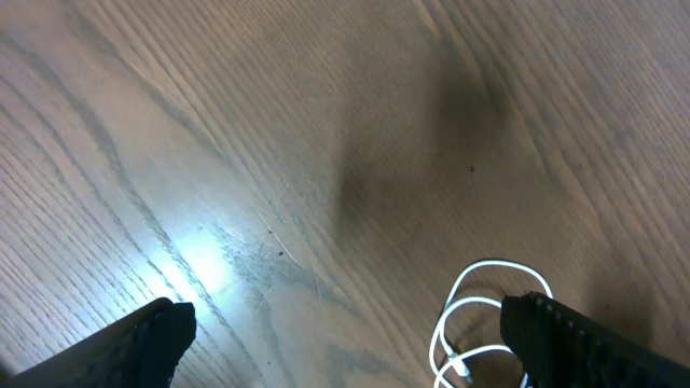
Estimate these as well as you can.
Q: From where this photo was taken, how far away is the surface at x=367, y=166?
A: Approximately 25.8 cm.
Q: Please report the distance between the lens and the surface at x=392, y=222.
A: I'd estimate 26.0 cm.
Q: Looking at this photo, what's the depth of the surface at x=120, y=232?
A: It's about 23.9 cm away.
Q: How far does the camera sit from the surface at x=46, y=157?
A: Its depth is about 23.5 cm.
